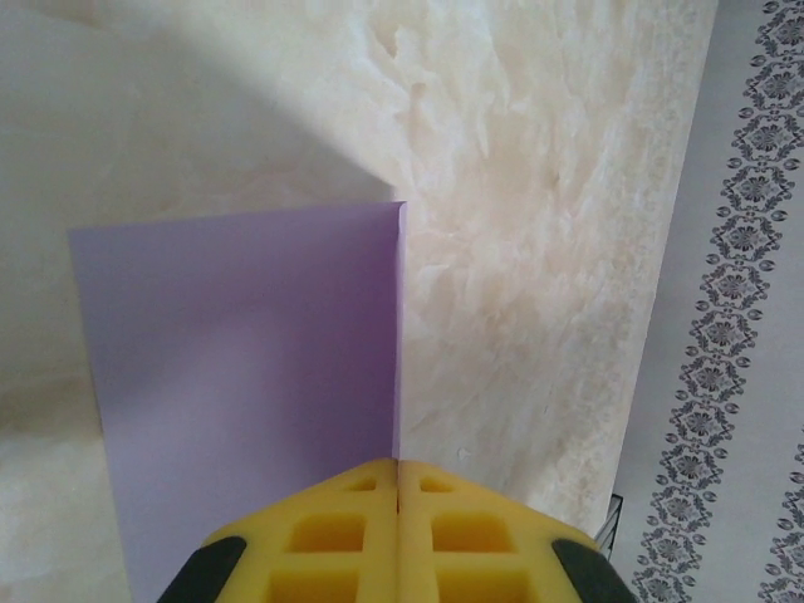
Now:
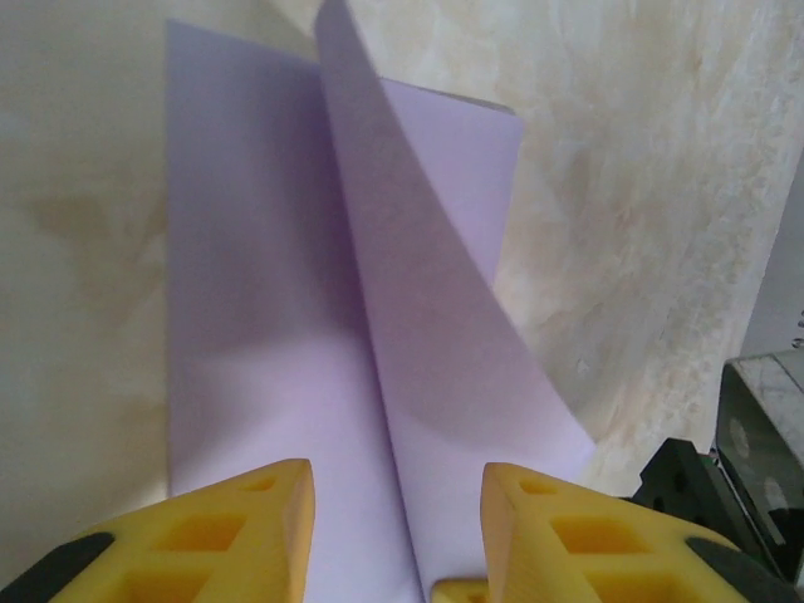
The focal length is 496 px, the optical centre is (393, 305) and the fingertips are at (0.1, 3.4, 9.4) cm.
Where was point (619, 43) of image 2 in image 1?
[475, 178]
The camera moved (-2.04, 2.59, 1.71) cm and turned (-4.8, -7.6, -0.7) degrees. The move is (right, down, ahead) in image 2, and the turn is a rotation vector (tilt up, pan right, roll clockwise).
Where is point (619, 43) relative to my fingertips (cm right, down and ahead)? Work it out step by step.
In image 1: (475, 178)
Lens distortion: small
Corrected for the turn = (475, 178) rotated by (4.8, 7.6, 0.7) degrees = (550, 129)
Disparity in y = 129 − 43 = 86 px
Pixels from centre = 129 − 305 = -176 px
Depth = (focal length × move down − pixels from centre × move ahead) / disparity = (496 × 2.59 − (-176) × 1.71) / 86 = (1284.64 − (-300.96)) / 86 = 1585.6 / 86 = 18.4 cm
Right of the camera ≈ 8.5 cm
Down from the camera ≈ -9.9 cm
Offset = (right, down, depth) − fingertips = (8.5, -9.9, 18.4) − (0.1, 3.4, 9.4) = (8.4, -13.3, 9.0) cm
Between the fingers? no
